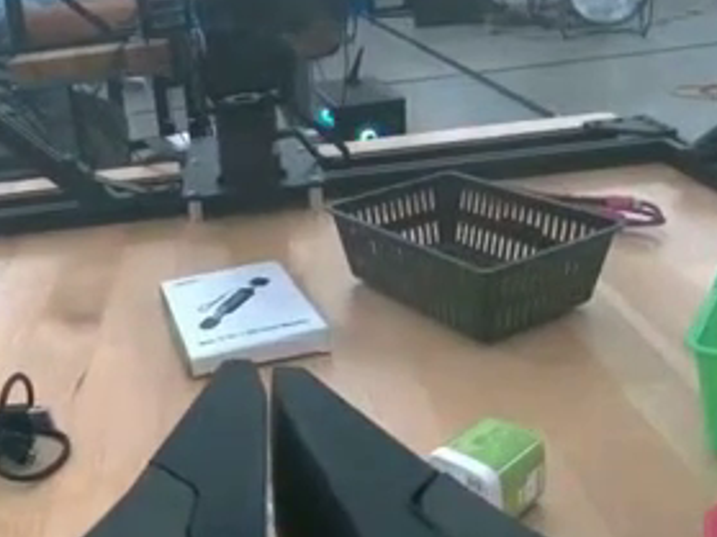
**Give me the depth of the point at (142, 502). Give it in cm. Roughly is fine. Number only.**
7

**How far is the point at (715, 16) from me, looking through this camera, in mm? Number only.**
4773

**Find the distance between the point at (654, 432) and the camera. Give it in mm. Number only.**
422

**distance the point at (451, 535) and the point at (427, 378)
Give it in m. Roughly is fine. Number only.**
0.41

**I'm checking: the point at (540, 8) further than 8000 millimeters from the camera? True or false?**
False

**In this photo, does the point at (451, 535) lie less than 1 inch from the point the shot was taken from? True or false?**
False

